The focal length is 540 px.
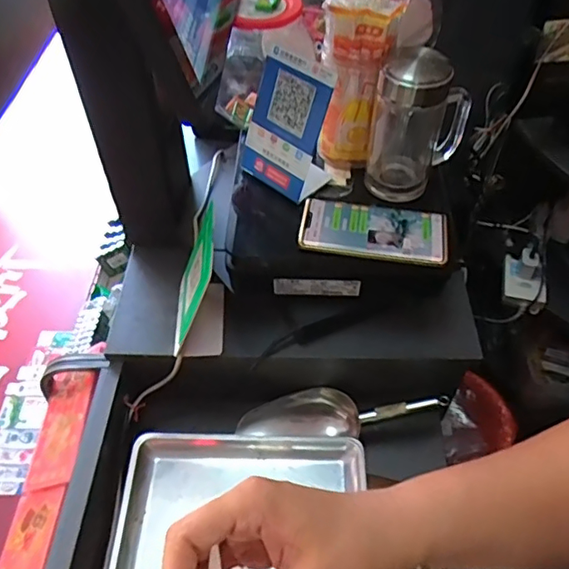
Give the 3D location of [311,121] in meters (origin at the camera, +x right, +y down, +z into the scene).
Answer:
(0.030, -0.182, 0.608)

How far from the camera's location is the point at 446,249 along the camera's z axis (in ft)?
1.95

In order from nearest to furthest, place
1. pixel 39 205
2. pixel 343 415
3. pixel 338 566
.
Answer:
pixel 338 566, pixel 343 415, pixel 39 205

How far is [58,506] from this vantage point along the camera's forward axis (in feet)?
2.05

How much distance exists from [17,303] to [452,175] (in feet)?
5.16

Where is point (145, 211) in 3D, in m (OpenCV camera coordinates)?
(-0.183, -0.096, 0.717)

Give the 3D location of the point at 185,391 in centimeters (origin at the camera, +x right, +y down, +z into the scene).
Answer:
(-14.1, 15.2, 76.9)

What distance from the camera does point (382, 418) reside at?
713 millimetres

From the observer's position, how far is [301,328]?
2.238 feet

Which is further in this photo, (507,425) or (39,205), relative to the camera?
(39,205)

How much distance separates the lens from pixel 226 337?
69.8cm

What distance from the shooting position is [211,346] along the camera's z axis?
676 millimetres

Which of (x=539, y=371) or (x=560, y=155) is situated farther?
(x=539, y=371)

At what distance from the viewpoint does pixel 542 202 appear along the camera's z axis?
1377mm

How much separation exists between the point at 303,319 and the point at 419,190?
21.7cm

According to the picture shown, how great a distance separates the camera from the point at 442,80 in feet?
1.80

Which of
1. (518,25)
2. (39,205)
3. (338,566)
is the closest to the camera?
(338,566)

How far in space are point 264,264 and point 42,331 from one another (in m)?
1.51

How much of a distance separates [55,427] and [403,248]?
499 mm

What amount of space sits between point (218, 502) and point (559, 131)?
110.6cm

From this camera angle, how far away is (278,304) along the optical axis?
0.68 meters

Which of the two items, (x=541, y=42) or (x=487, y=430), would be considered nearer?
(x=541, y=42)

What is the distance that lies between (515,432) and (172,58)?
132.8cm
